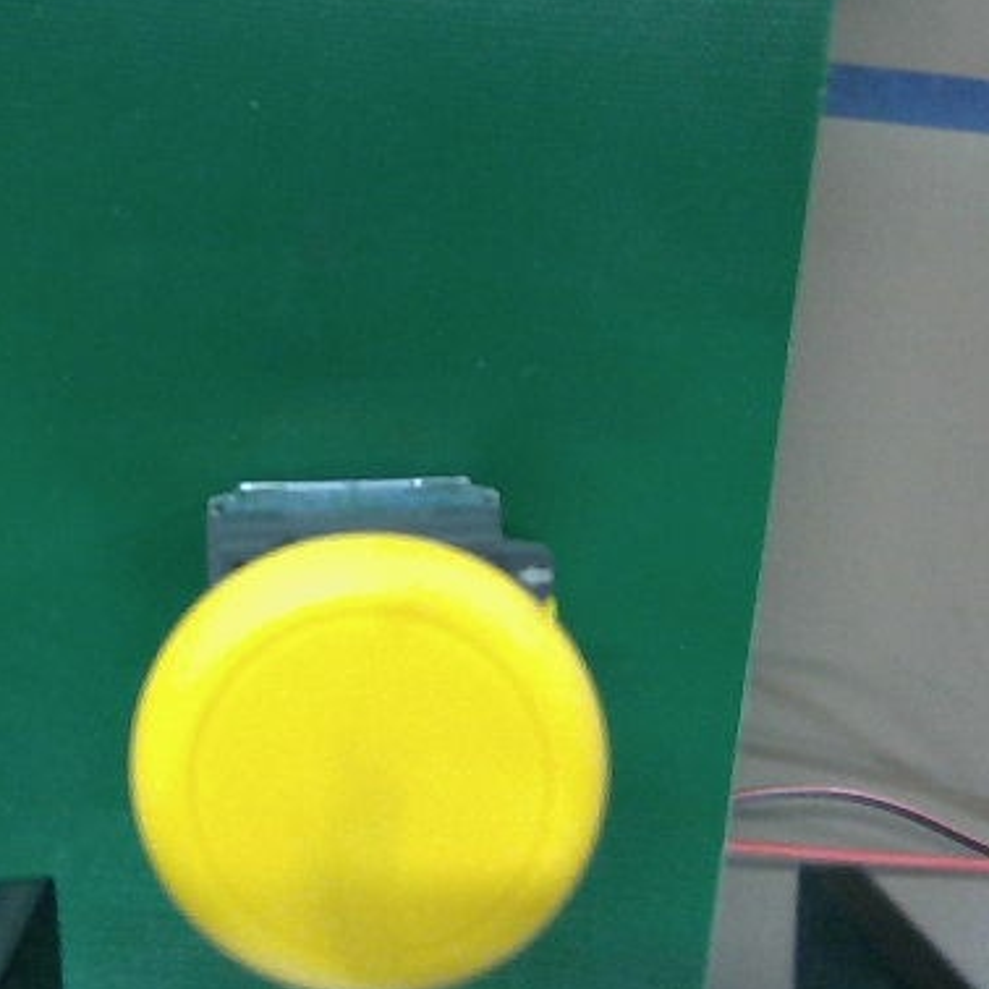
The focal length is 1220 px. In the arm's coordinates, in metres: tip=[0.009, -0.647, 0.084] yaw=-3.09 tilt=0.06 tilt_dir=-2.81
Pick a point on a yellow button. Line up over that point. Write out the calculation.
Yellow button: pixel (372, 746)
Going straight down, the gripper lands at: (419, 898)
Error right in the image: about -0.008 m
Error up in the image: about 0.030 m
Image right, in the arm's axes = (cos(yaw), sin(yaw)) = (cos(-3.09), sin(-3.09)) = (-0.999, -0.052)
Image up, in the arm's axes = (-sin(yaw), cos(yaw)) = (0.052, -0.999)
Move = error right * image right + error up * image up = -0.008 * (-0.999, -0.052) + 0.030 * (0.052, -0.999) = (0.010, -0.030) m
Target = tip + move = (0.009, -0.647) + (0.010, -0.030) = (0.019, -0.677) m
Length of the move = sqrt(0.010^2 + (-0.030)^2) = 0.032 m
Already lined up (within 0.02 m)? 0.032 >= 0.02, so no
